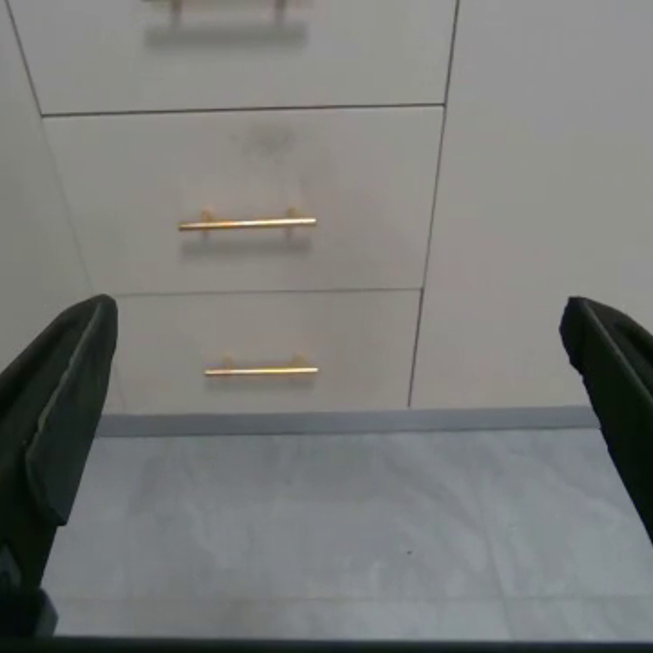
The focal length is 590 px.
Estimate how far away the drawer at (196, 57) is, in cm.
54.0
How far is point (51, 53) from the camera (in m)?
0.535
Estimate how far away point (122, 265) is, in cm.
69.3
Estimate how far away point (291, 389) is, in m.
0.848
